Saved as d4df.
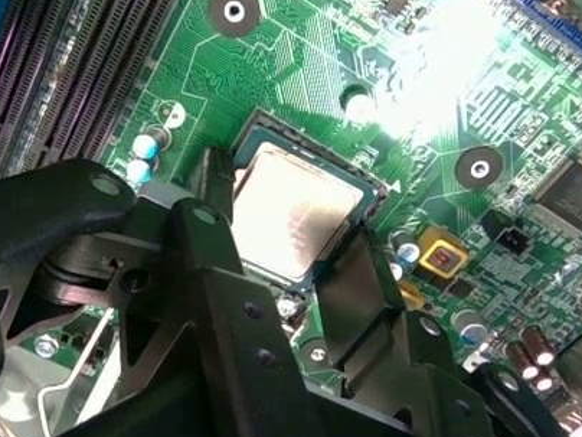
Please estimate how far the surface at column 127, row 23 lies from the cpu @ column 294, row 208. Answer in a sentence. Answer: Taking depth into account, the surface at column 127, row 23 and the cpu @ column 294, row 208 are 2.4 inches apart.
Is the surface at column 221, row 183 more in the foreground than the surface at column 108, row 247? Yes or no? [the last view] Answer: No
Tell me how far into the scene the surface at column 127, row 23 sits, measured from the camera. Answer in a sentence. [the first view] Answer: The estimated depth of the surface at column 127, row 23 from the camera is 5.2 inches.
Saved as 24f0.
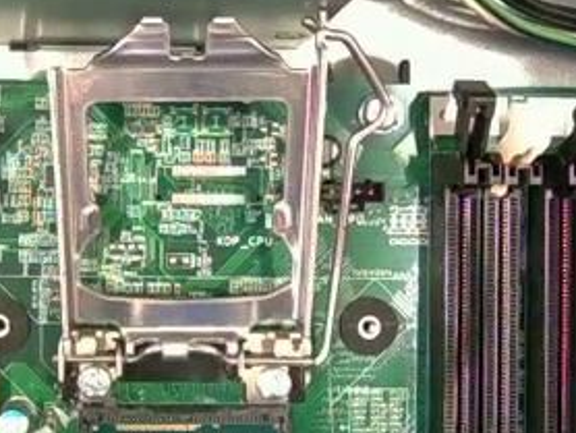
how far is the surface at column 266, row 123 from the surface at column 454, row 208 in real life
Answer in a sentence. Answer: The 3D distance between the surface at column 454, row 208 and the surface at column 266, row 123 comes to 1.6 inches.
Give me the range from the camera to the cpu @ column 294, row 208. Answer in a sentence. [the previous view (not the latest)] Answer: The distance from the camera to the cpu @ column 294, row 208 is 6.1 inches.
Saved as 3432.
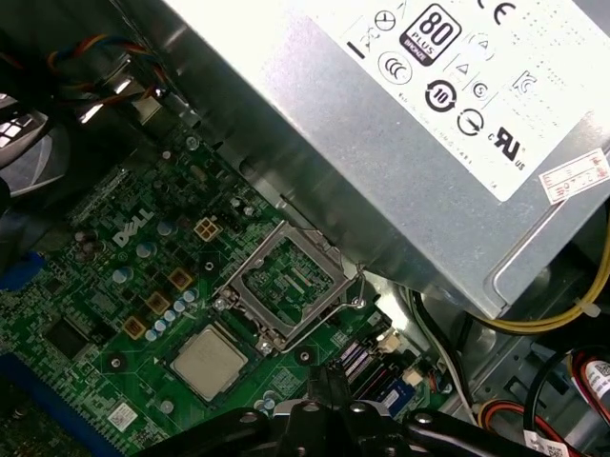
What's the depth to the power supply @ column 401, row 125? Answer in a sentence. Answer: The power supply @ column 401, row 125 appears at a camera distance of 3.1 inches.
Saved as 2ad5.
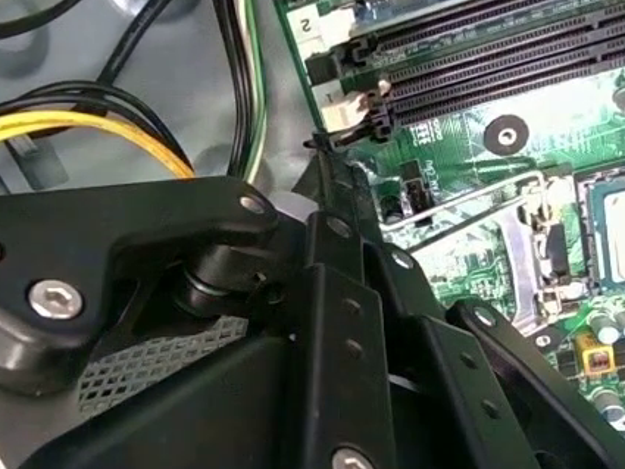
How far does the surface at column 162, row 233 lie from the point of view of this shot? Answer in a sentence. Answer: The z-distance from the camera to the surface at column 162, row 233 is 3.7 inches.
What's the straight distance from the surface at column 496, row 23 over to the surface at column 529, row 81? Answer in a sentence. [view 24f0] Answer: The real-world distance between the surface at column 496, row 23 and the surface at column 529, row 81 is approximately 0.6 inches.
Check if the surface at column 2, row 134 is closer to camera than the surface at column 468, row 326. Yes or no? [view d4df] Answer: Yes
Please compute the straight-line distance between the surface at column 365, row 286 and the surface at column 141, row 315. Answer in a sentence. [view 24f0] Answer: The direct distance between the surface at column 365, row 286 and the surface at column 141, row 315 works out to 1.8 inches.
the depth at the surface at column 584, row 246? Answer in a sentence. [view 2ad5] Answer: Seen from the camera, the surface at column 584, row 246 lies at a depth of 6.8 inches.
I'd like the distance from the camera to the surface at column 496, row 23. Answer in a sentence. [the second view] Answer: The z-distance from the camera to the surface at column 496, row 23 is 7.3 inches.
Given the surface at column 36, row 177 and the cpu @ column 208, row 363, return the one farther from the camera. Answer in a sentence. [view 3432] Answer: Between the surface at column 36, row 177 and the cpu @ column 208, row 363, the one lying at greater depth is the cpu @ column 208, row 363.
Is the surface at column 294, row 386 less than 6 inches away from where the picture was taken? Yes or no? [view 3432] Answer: No
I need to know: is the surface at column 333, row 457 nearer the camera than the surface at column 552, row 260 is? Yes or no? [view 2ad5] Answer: Yes
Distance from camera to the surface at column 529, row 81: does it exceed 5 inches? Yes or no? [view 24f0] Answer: Yes
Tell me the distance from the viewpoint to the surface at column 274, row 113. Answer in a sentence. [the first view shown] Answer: Looking through the camera, the surface at column 274, row 113 is about 5.8 inches away.
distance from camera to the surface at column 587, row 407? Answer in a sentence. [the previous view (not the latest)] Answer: The camera is separated from the surface at column 587, row 407 by 9.2 inches.
